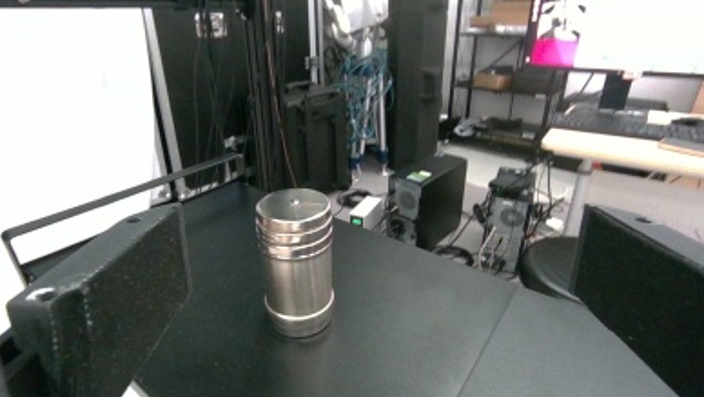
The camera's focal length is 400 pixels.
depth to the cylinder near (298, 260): 21 centimeters
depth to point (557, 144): 113 centimeters
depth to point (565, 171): 263 centimeters
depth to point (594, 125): 123 centimeters
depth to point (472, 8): 301 centimeters
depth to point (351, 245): 32 centimeters
